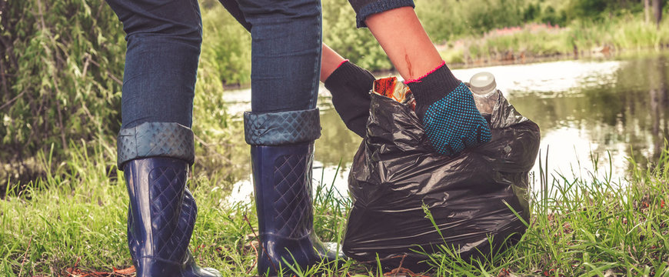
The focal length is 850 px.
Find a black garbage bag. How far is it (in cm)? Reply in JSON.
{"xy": [436, 188], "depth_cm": 164.2}
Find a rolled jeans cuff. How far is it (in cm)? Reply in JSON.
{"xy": [155, 142], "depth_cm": 156.0}
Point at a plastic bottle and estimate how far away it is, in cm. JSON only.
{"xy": [484, 91], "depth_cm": 176.9}
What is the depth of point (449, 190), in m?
1.645
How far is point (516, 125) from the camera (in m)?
1.690
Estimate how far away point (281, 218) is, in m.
1.630
